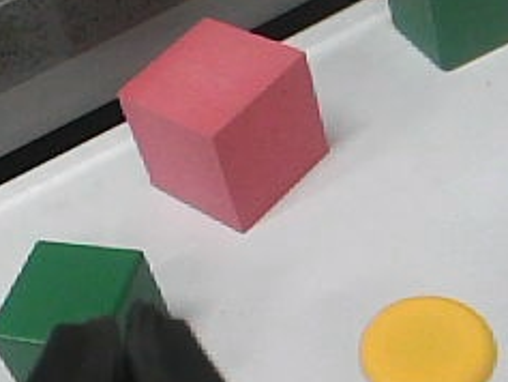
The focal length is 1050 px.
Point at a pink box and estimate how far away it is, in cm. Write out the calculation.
Pixel: (223, 110)
Endpoints: (164, 54), (294, 184)
Size in pixels = √((294 - 164)² + (184 - 54)²) = 184 px
True size ≈ 8.1 cm
Distance from the camera = focal length × true size / size in pixels = 1050 × 8.1 / 184 = 46.2 cm
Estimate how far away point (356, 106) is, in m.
0.494
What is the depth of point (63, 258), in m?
0.412
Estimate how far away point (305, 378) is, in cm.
39.7
